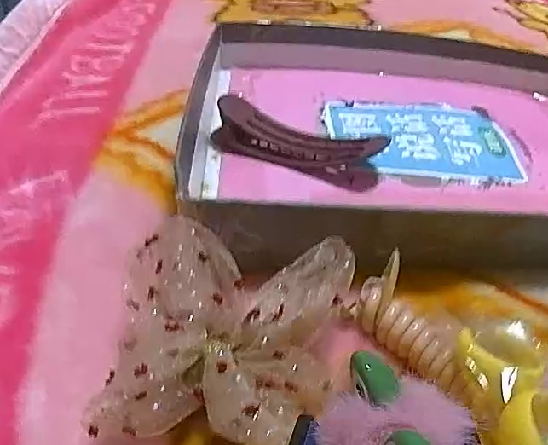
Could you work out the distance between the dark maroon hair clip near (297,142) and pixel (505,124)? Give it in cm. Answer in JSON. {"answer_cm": 16.7}
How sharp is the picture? Somewhat soft and grainy
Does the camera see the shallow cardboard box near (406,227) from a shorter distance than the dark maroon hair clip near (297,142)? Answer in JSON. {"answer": true}
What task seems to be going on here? Sorting hair accessories, possibly into a box
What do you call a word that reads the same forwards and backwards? A palindrome
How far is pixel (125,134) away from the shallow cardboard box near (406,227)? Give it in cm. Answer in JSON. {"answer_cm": 19.5}
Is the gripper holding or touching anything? No gripper can be clearly seen, so it's not possible to tell.
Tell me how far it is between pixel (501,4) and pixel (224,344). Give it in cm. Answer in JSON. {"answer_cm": 65.1}
